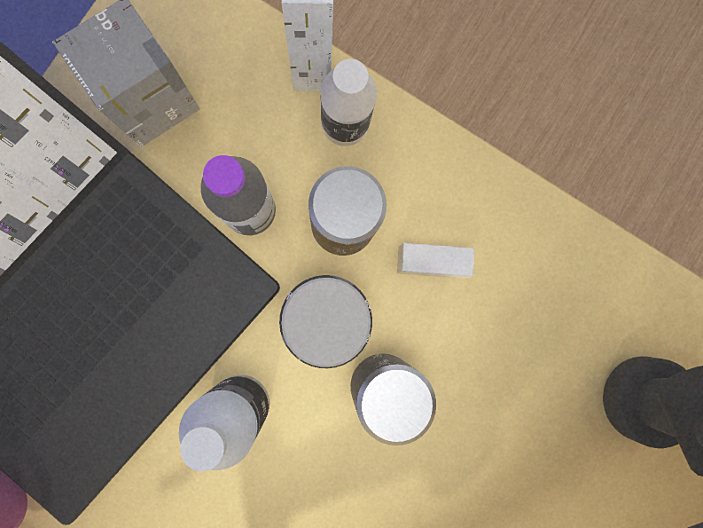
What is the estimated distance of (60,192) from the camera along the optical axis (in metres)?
0.570

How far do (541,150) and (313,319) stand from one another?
125.0 centimetres

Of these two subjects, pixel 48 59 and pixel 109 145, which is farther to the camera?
pixel 48 59

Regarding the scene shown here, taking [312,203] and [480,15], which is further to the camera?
[480,15]

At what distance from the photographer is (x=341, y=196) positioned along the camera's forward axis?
49.3cm

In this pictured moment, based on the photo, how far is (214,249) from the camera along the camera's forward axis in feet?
1.948

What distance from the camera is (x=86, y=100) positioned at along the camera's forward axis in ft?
2.003

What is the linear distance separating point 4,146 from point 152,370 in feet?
0.794

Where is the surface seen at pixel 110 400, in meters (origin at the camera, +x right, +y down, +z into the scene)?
(-0.236, 0.134, 0.578)

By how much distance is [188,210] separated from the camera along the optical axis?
59.5 centimetres

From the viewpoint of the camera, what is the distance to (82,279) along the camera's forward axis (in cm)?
58.5

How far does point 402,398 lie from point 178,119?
36.0 cm

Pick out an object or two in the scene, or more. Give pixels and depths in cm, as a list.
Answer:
- block (435, 261): 57.5 cm
- jar (325, 321): 46.7 cm
- laptop (97, 295): 58.4 cm
- box (308, 40): 50.4 cm

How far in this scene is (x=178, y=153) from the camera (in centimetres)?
61.1

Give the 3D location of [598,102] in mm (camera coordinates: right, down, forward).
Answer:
(656, -428, 1564)

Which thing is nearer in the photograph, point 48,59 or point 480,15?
point 48,59

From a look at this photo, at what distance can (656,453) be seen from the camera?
61.2cm

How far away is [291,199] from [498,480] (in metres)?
0.359
